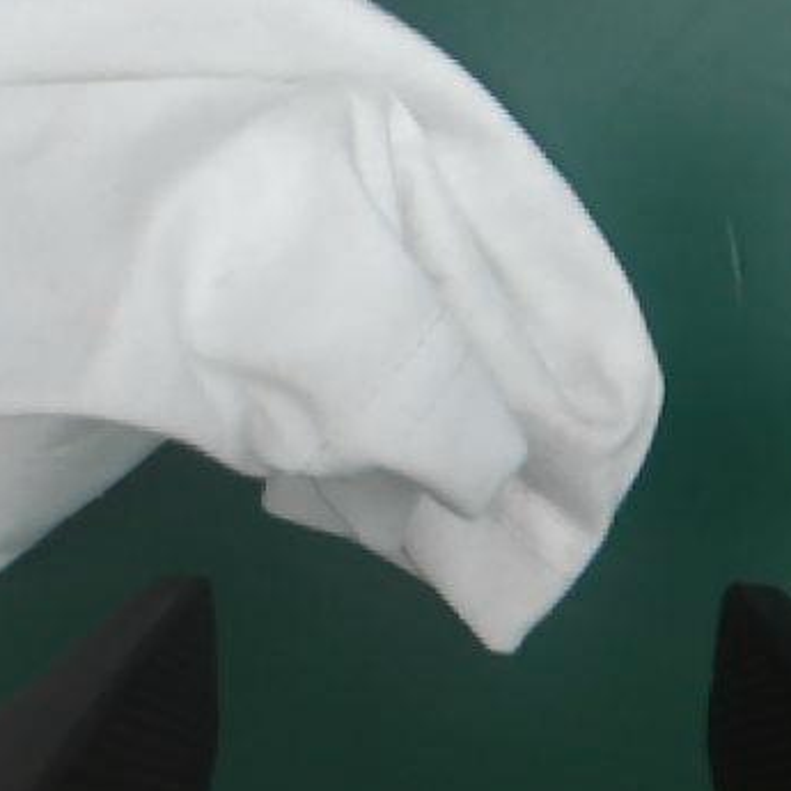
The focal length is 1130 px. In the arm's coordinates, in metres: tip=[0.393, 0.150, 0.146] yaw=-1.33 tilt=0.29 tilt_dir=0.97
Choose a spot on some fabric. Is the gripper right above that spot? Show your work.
Fabric: at (95, 177)
Going straight down, the gripper lands at: (527, 523)
Offset right in the image ≈ -0.053 m
Offset up in the image ≈ 0.051 m
Image right, in the arm's axes = (cos(yaw), sin(yaw)) = (cos(-1.33), sin(-1.33)) = (0.238, -0.971)
Image up, in the arm's axes = (-sin(yaw), cos(yaw)) = (0.971, 0.238)
Move = offset right × image right + offset up × image up = -0.053 × (0.238, -0.971) + 0.051 × (0.971, 0.238) = (0.037, 0.064) m
Goal = tip + move = (0.393, 0.150) + (0.037, 0.064) = (0.430, 0.214) m
Length of the move = √(0.037² + 0.064²) = 0.074 m
Lined up (within 0.02 m)? 0.074 ≥ 0.02, so no
